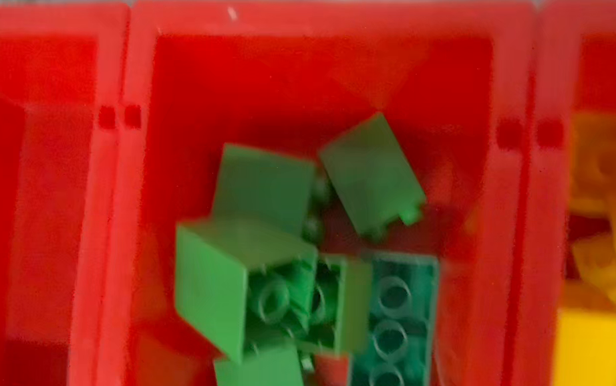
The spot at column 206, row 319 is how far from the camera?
It's about 5.8 in away.
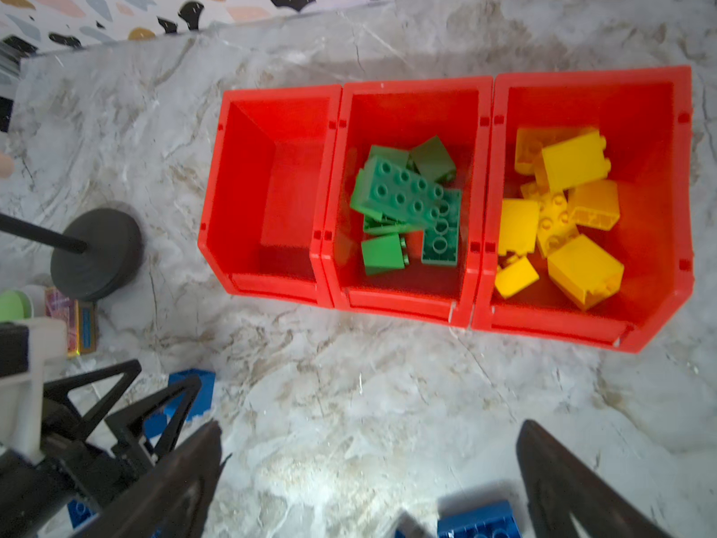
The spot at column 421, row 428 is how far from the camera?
It's about 11.0 in away.
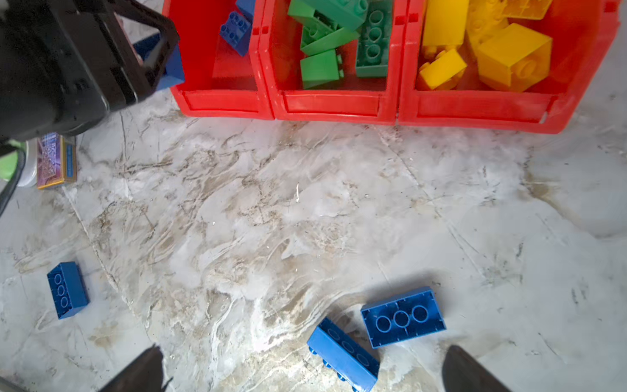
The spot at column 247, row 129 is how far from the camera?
It's about 13.3 in away.
